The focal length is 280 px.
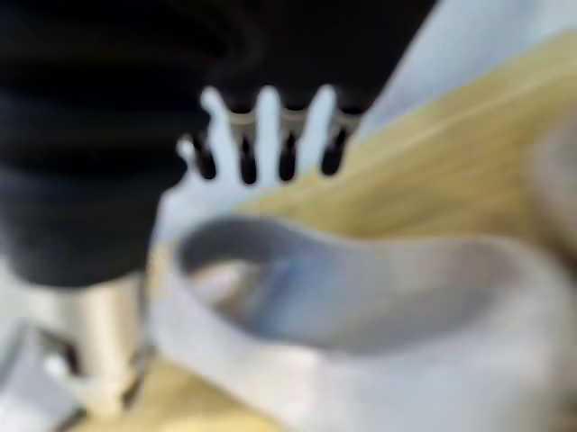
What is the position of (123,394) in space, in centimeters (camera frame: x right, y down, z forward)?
(-4.9, 5.3, 9.2)

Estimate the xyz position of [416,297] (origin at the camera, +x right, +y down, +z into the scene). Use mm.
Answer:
(82, 39, 166)

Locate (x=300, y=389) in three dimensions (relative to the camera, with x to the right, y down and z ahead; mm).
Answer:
(12, 72, 129)

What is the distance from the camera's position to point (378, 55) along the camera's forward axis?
66mm

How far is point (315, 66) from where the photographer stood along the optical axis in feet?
0.220

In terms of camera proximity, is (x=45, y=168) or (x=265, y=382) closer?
(x=45, y=168)

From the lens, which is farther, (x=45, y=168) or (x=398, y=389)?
(x=398, y=389)

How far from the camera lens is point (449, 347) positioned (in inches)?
5.19

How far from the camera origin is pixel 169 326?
0.153 meters

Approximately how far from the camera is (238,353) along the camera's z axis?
5.50 inches

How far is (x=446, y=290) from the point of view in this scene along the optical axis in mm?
163

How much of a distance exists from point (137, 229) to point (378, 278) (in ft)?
0.491

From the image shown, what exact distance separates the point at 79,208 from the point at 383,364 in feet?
0.426

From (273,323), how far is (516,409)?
0.122m

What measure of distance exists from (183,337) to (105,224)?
10.7cm

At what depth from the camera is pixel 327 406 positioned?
0.413 feet

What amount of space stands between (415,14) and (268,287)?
0.166 meters

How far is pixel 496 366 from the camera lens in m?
0.126

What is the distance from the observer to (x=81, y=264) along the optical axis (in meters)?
0.066

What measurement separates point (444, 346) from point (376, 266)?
0.190ft
